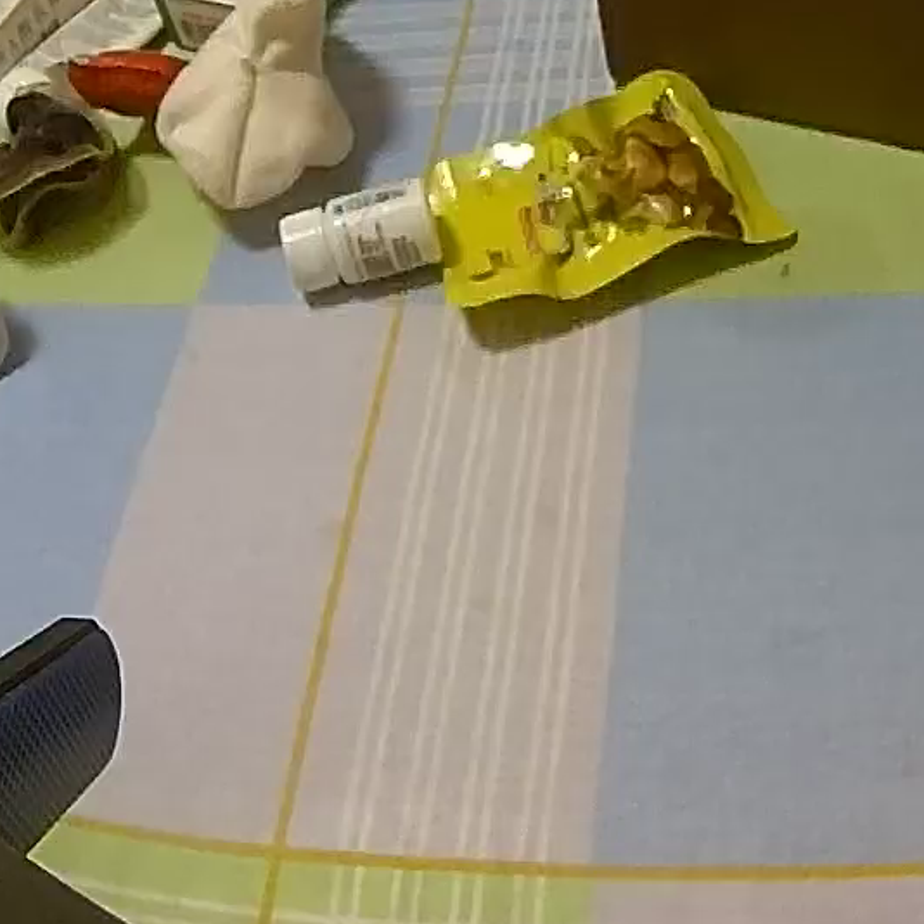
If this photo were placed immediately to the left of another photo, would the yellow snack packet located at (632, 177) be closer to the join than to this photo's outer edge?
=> yes
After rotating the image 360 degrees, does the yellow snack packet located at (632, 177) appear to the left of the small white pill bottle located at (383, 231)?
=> no
